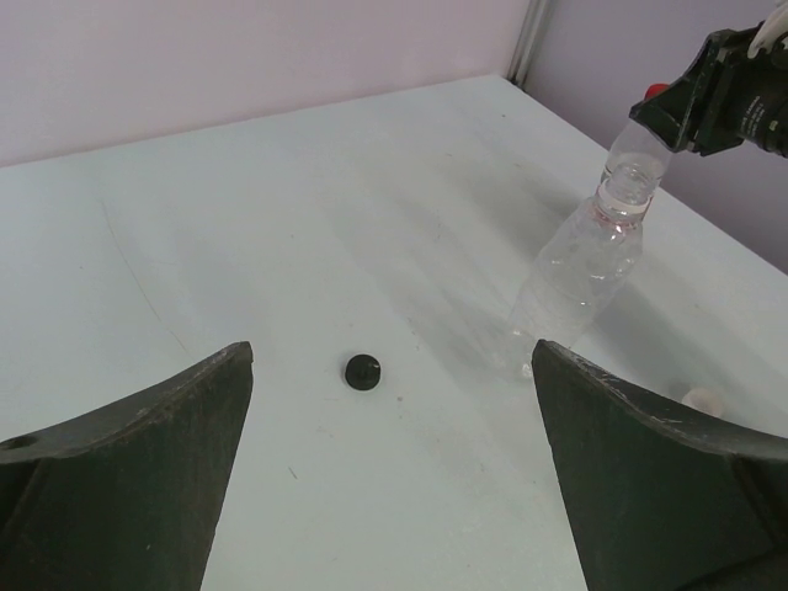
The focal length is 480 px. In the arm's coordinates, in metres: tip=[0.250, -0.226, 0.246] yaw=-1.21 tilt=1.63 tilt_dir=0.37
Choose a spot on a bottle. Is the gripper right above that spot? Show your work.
Bottle: pixel (586, 261)
Where the gripper would land: (346, 564)
Gap right in the picture ~ 0.142 m
Gap up in the picture ~ 0.150 m
Picture right, in the arm's axes = (cos(yaw), sin(yaw)) = (cos(-1.21), sin(-1.21)) = (0.353, -0.936)
Picture up, in the arm's axes = (-sin(yaw), cos(yaw)) = (0.936, 0.353)
Move = gap right * picture right + gap up * picture up = 0.142 * (0.353, -0.936) + 0.150 * (0.936, 0.353) = (0.191, -0.080) m
Target = tip + move = (0.250, -0.226) + (0.191, -0.080) = (0.441, -0.306) m
Length of the move = sqrt(0.191**2 + (-0.080)**2) = 0.207 m
Lined up (within 0.02 m)? 0.207 >= 0.02, so no
